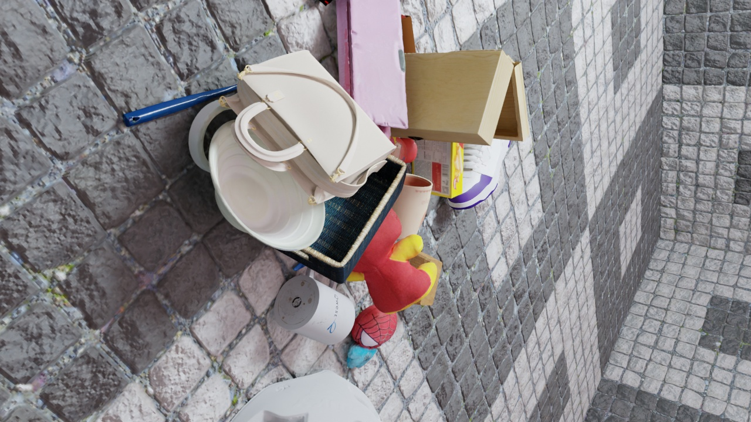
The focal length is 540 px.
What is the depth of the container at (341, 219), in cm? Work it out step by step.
Endpoints: (390, 155), (317, 273)
Real size ≈ 19.6 cm
Size in pixels = √((390 - 317)² + (273 - 155)²) = 139 px
Distance = focal length × real size / size in pixels = 540 × 19.6 / 139 = 76.1 cm
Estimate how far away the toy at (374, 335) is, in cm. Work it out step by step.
Endpoints: (374, 304), (349, 368)
Real size ≈ 12.3 cm
Size in pixels = √((374 - 349)² + (368 - 304)²) = 69 px
Distance = focal length × real size / size in pixels = 540 × 12.3 / 69 = 96.3 cm
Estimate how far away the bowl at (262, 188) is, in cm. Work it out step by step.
Endpoints: (209, 145), (316, 241)
Real size ≈ 17.6 cm
Size in pixels = √((316 - 209)² + (241 - 145)²) = 144 px
Distance = focal length × real size / size in pixels = 540 × 17.6 / 144 = 66.0 cm
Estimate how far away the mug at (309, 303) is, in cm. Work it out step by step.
Endpoints: (281, 286), (348, 335)
Real size ≈ 12.7 cm
Size in pixels = √((348 - 281)² + (335 - 286)²) = 83 px
Distance = focal length × real size / size in pixels = 540 × 12.7 / 83 = 82.6 cm
